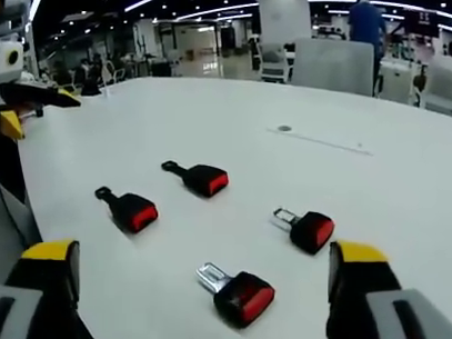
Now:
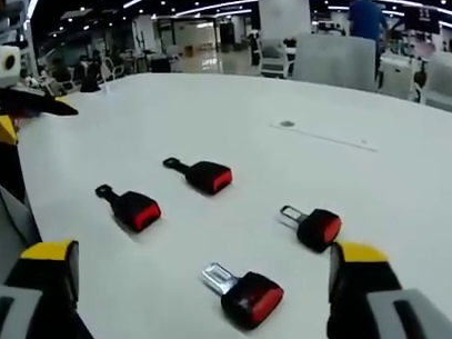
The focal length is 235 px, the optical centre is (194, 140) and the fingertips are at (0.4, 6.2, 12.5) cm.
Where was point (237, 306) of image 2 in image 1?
[229, 304]
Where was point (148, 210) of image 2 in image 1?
[145, 212]
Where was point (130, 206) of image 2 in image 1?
[128, 207]
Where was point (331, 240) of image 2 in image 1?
[324, 242]
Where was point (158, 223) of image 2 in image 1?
[155, 225]
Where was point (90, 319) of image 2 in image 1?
[89, 320]
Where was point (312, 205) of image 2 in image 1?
[305, 207]
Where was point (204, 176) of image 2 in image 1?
[201, 179]
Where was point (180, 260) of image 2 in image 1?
[176, 260]
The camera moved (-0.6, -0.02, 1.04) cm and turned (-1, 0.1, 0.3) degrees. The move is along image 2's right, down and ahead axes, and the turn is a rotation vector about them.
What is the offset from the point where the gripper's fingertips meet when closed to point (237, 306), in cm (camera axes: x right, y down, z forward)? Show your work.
Match in image 1: (229, 304)
Lens distortion: too large to triangulate
Estimated depth ≈ 17.3 cm
Right of the camera ≈ 4.0 cm
Down from the camera ≈ 15.1 cm
From the fingertips = (right, down, depth) - fingertips = (4.0, 15.1, 17.3) - (0.4, 6.2, 12.5) = (3.6, 8.9, 4.8) cm
Is that point where the fingertips would close? no
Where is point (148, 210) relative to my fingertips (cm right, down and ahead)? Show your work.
Match in image 1: (145, 212)
Lens distortion: small
Corrected for the turn = (145, 212) rotated by (1, -0.1, -0.3) degrees = (145, 208)
Parallax in x = 145 - 148 = -3 px, too small to triangulate
Estimated depth ≈ 31.4 cm
Right of the camera ≈ -6.4 cm
Down from the camera ≈ 9.8 cm
From the fingertips = (right, down, depth) - fingertips = (-6.4, 9.8, 31.4) - (0.4, 6.2, 12.5) = (-6.8, 3.6, 18.9) cm
Is that point where the fingertips would close? no
